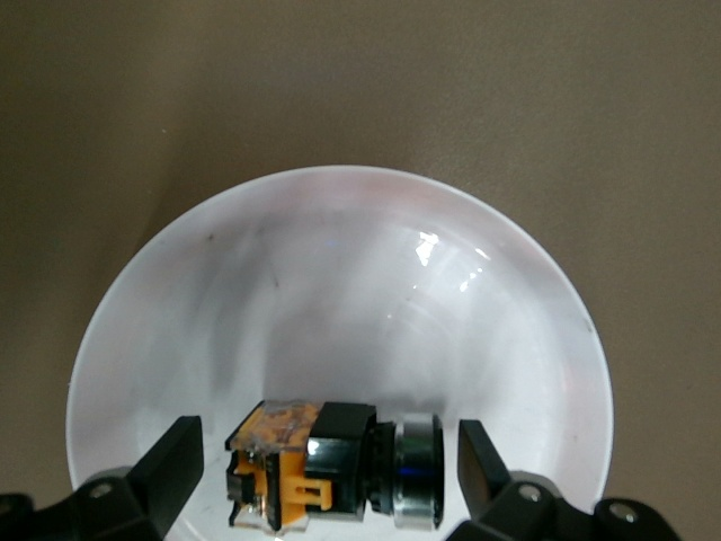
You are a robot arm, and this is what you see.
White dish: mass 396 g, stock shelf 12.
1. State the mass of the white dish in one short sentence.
The white dish has a mass of 396 g.
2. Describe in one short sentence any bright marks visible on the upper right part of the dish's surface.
There are small, bright white glints of reflected light on the glossy surface.
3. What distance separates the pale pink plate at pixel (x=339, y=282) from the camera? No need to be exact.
Maybe 16 cm.
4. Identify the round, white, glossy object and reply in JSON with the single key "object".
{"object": "plate"}
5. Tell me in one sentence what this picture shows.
An orange and black switch-like component with a silver ring lies in a white dish on a brown surface, between two black gripper fingers.
